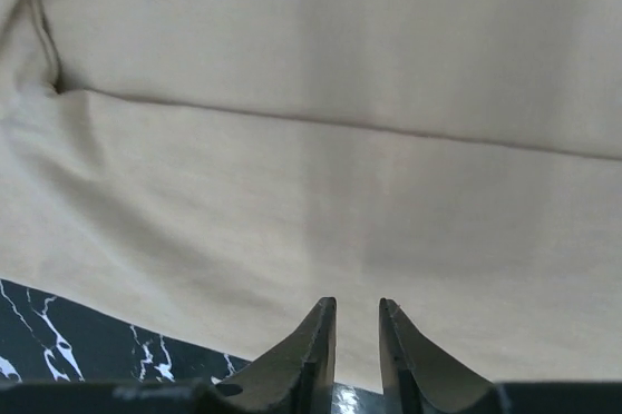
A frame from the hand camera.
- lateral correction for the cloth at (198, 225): left
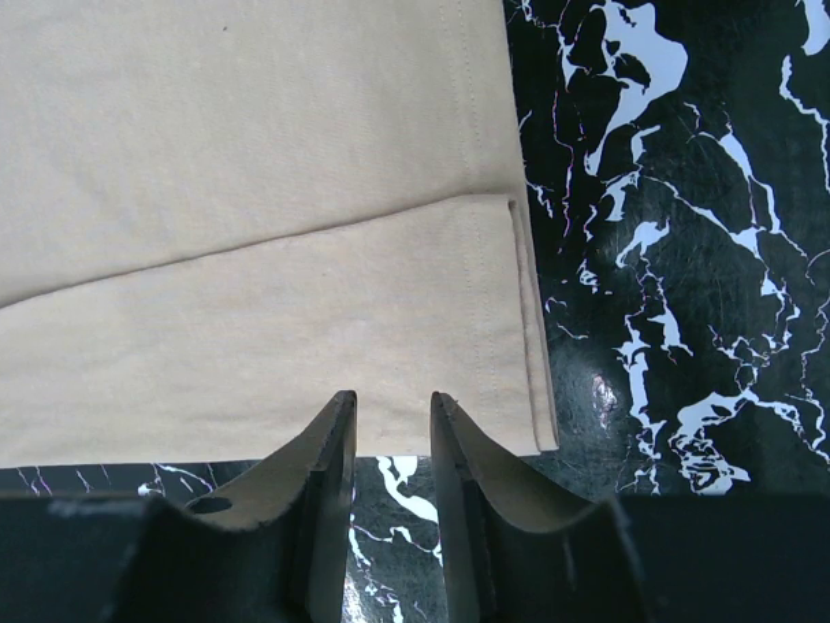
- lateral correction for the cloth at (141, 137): left
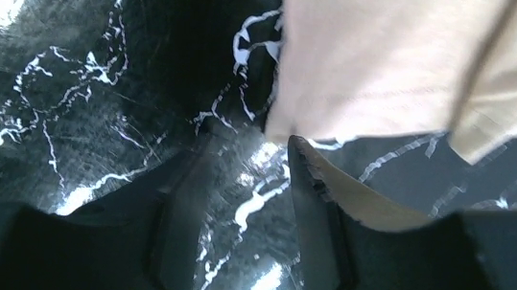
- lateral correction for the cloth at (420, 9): right
